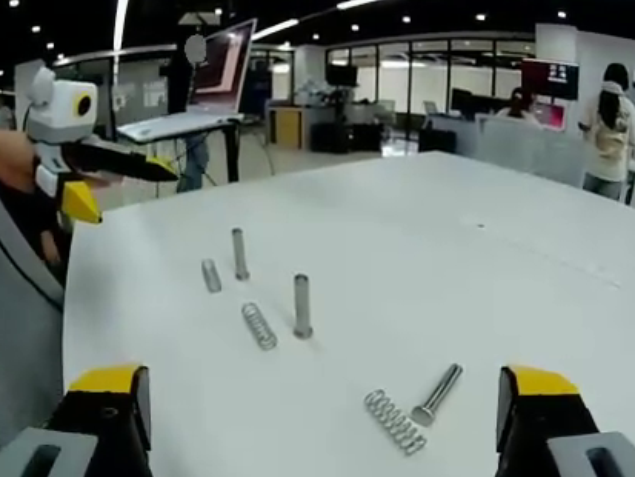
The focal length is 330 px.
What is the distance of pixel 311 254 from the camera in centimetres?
41.7

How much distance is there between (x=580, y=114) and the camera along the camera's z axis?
3.069 metres

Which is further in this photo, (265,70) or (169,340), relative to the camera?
(265,70)

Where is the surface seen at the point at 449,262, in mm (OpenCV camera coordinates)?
(169, 31, 393)

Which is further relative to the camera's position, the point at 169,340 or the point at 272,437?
the point at 169,340

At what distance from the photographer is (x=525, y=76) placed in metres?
2.643

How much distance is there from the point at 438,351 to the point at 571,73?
3.536m

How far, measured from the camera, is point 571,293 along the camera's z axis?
308 millimetres

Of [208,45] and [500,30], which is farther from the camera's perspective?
[500,30]

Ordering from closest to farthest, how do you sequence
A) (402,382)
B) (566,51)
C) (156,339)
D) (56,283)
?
(402,382) → (156,339) → (56,283) → (566,51)

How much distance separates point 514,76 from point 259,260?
19.418 feet

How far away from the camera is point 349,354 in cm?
25.3

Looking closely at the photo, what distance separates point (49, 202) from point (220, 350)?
0.671ft

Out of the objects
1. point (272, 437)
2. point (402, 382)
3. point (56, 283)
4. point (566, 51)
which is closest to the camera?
point (272, 437)

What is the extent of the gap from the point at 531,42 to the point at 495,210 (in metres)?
5.940

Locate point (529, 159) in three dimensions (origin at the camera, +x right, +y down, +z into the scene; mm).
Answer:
(771, -282, 978)

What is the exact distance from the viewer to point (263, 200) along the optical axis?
623 millimetres

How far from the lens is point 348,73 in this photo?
4.821 metres

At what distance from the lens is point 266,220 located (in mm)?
524

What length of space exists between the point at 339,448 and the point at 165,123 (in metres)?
0.819

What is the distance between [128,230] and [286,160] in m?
4.382

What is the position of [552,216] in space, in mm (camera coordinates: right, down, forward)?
(498, -44, 559)

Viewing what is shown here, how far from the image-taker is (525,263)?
15.00 inches
